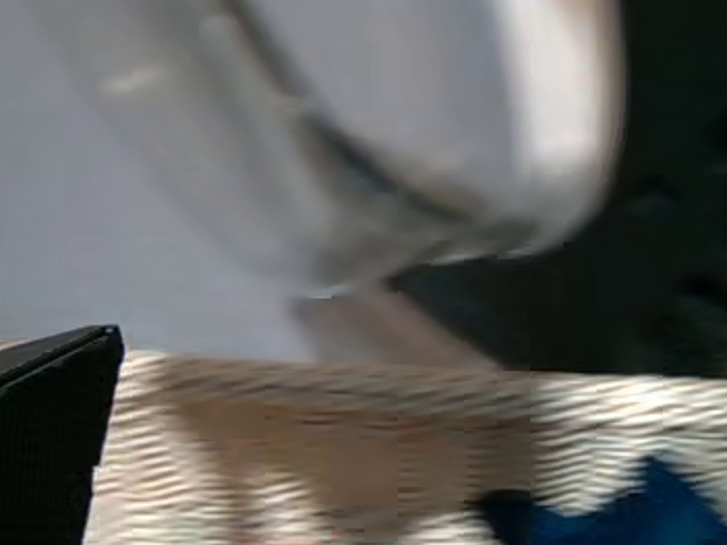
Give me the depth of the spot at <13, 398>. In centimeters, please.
8.0 centimeters.

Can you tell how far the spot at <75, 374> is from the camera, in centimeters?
9.2 centimeters.

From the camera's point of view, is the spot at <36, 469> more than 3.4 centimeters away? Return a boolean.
True

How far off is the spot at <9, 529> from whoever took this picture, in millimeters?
77 millimeters.

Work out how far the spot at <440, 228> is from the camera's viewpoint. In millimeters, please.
252 millimeters.

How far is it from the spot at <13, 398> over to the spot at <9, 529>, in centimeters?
1.2 centimeters.

